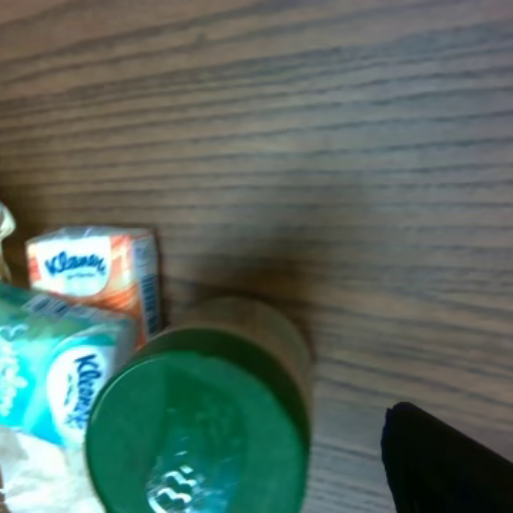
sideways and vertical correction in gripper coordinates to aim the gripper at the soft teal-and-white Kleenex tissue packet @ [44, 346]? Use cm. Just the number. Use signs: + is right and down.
[-5.4, 3.0]
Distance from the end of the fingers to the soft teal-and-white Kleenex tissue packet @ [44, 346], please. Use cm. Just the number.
9.1
